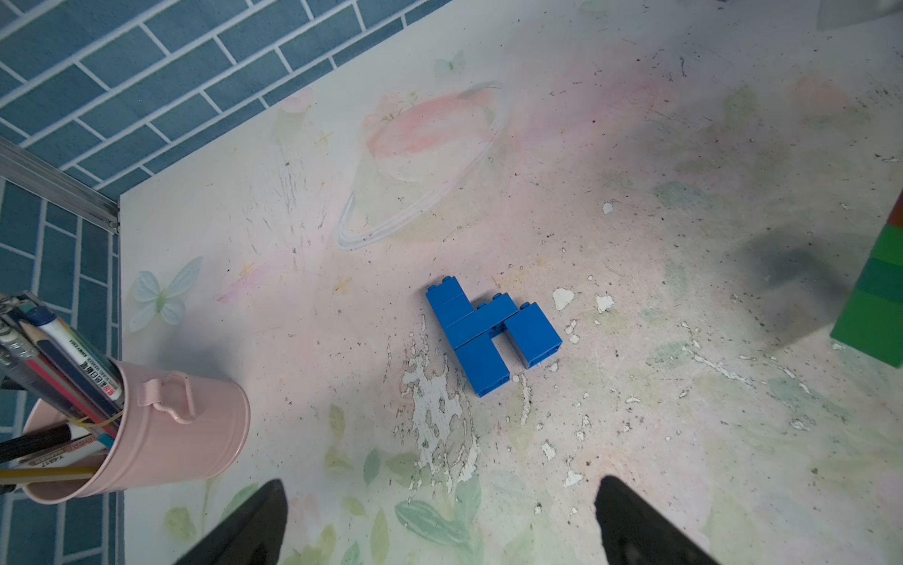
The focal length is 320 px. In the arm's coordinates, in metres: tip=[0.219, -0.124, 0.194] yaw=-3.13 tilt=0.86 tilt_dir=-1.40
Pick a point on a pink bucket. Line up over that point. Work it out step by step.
Pink bucket: pixel (186, 415)
Going straight down, the gripper lands at: (482, 451)
Error right in the image ≈ -0.232 m
Error up in the image ≈ 0.029 m
Image right, in the arm's axes = (cos(yaw), sin(yaw)) = (cos(-3.13), sin(-3.13)) = (-1.000, -0.012)
Image up, in the arm's axes = (-sin(yaw), cos(yaw)) = (0.012, -1.000)
Move = error right * image right + error up * image up = -0.232 * (-1.000, -0.012) + 0.029 * (0.012, -1.000) = (0.232, -0.026) m
Goal = tip + move = (0.219, -0.124) + (0.232, -0.026) = (0.451, -0.150) m
Distance to move = sqrt(0.232^2 + (-0.026)^2) = 0.233 m
Lined up before the move (within 0.02 m)? 0.233 >= 0.02, so no
